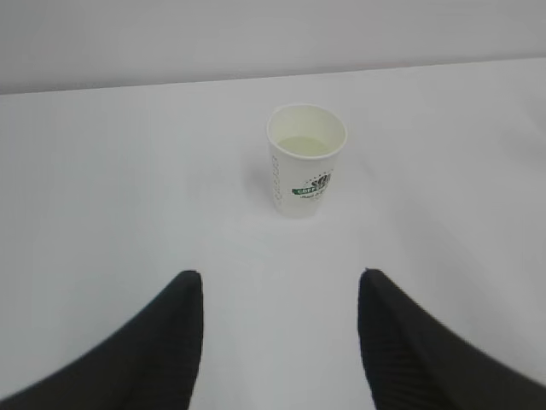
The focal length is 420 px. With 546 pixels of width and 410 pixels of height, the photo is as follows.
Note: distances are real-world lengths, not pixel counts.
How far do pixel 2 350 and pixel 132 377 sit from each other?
39.9 centimetres

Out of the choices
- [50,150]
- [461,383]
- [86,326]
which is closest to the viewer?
[461,383]

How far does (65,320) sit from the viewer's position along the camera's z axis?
404 millimetres

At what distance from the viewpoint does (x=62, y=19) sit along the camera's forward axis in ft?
1.938

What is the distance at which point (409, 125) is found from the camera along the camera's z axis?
622mm

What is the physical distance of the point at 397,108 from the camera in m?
0.648

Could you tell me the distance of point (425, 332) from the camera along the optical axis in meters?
0.082

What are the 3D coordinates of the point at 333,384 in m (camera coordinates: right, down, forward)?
(0.054, 0.172, 0.375)

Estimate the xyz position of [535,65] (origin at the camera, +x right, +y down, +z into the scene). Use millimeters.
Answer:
(464, -222, 749)

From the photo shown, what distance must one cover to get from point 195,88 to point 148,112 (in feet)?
0.290

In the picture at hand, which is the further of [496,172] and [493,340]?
[496,172]

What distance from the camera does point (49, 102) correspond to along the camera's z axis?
620 mm

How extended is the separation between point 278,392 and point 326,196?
0.780 ft

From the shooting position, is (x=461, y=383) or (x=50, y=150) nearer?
(x=461, y=383)

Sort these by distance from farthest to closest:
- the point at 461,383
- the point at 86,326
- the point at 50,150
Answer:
1. the point at 50,150
2. the point at 86,326
3. the point at 461,383

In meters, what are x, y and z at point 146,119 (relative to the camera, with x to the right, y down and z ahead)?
(-0.183, -0.104, 0.607)

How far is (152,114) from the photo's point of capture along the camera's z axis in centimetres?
61.3

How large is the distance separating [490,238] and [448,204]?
62mm

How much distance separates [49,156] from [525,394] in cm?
59.0

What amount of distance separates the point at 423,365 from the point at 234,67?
66.5cm

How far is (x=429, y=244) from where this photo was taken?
0.484 meters

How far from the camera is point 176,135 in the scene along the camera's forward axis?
58.6 cm

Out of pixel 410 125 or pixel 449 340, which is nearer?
pixel 449 340
